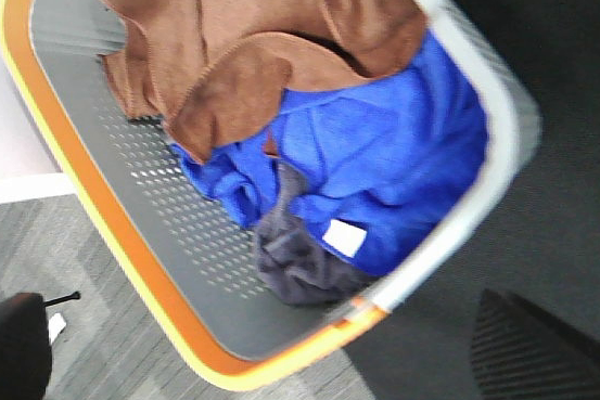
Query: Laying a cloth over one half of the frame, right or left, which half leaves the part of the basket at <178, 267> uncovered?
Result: right
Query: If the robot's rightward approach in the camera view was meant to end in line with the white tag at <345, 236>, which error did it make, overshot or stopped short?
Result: stopped short
